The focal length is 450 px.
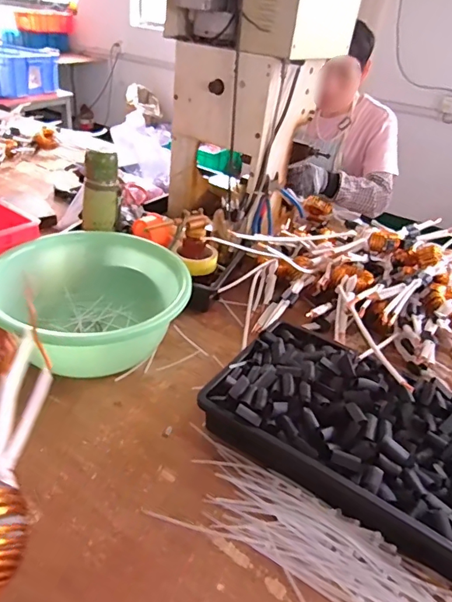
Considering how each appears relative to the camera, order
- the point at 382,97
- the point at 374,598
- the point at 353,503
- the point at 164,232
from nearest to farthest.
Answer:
the point at 374,598 < the point at 353,503 < the point at 164,232 < the point at 382,97

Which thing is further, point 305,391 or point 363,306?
point 363,306

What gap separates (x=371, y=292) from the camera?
79.2cm

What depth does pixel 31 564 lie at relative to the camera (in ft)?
1.439

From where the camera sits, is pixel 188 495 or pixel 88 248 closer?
pixel 188 495

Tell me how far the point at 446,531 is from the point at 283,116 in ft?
2.479

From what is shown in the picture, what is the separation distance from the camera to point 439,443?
0.563 m

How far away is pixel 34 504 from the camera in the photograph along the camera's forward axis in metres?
0.497

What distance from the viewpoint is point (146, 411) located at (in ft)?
2.078

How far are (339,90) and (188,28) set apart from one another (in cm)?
47.4

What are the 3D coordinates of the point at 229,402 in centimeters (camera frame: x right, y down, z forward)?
(0.4, 12.8, 57.3)

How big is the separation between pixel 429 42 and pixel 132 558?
2660mm

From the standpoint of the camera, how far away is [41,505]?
0.499 metres

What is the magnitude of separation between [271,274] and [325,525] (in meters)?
0.516

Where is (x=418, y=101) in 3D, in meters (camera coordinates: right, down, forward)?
(1.053, -1.100, 2.465)

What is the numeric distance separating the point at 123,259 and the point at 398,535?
599 millimetres

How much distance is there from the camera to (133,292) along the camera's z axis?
85.6 centimetres

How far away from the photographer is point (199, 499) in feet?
1.748

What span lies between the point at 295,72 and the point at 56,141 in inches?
35.84

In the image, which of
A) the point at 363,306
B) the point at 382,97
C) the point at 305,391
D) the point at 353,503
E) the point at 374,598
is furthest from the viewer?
the point at 382,97

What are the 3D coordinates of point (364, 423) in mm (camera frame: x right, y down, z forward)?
(166, 148, 553)

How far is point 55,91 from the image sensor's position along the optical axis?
2.312 meters

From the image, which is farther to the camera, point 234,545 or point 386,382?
point 386,382
